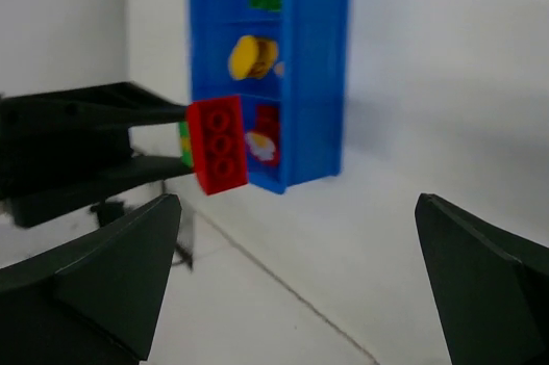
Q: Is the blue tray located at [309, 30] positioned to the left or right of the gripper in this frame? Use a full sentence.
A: Relative to the end effector, the blue tray located at [309, 30] falls on the right.
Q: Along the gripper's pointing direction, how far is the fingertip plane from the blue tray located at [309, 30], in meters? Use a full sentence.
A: The forward distance from the fingertips along the approach axis to the blue tray located at [309, 30] is 0.262 meters.
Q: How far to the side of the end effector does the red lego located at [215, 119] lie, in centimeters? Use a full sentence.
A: I need to move sideways to line up with the red lego located at [215, 119], and the move is 5.5 centimeters to the left.
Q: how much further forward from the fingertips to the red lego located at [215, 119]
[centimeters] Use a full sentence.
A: Measured along the approach axis, the fingertips are short of the red lego located at [215, 119] by 10.9 centimeters.
